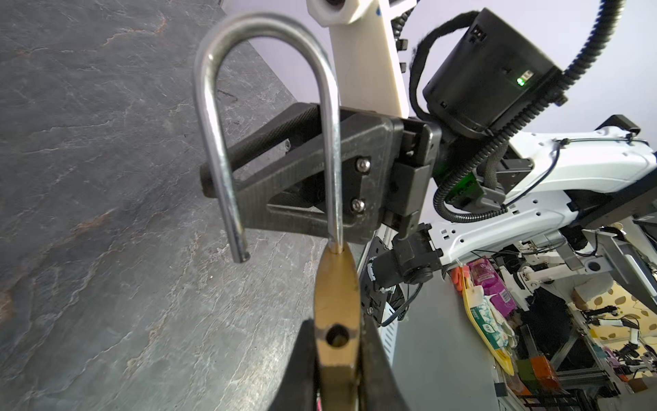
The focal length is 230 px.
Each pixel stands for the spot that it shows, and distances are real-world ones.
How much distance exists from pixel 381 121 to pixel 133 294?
0.27m

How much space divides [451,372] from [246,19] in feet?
2.14

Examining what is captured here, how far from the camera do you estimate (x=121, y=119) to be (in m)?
0.30

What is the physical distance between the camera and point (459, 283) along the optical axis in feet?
2.43

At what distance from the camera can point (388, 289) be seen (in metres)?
0.48

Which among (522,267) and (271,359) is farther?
(522,267)

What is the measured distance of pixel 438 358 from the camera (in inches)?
19.67

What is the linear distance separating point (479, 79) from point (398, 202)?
99 mm

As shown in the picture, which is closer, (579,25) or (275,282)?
(275,282)

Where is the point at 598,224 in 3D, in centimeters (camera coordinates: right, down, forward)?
(39.4, 3.1, 34.2)

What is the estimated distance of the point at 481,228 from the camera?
0.38 m

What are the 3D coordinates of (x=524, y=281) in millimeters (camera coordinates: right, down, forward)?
(915, 350, 1101)

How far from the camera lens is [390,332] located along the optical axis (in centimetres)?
43.9

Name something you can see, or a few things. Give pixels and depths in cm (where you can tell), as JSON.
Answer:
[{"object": "table", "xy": [106, 213], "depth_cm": 24.0}, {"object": "brass padlock", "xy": [335, 284]}]

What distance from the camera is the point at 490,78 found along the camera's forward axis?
14.8 centimetres

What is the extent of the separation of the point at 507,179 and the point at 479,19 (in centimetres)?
13.2

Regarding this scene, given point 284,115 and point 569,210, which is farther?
point 569,210

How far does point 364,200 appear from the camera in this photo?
0.12 meters
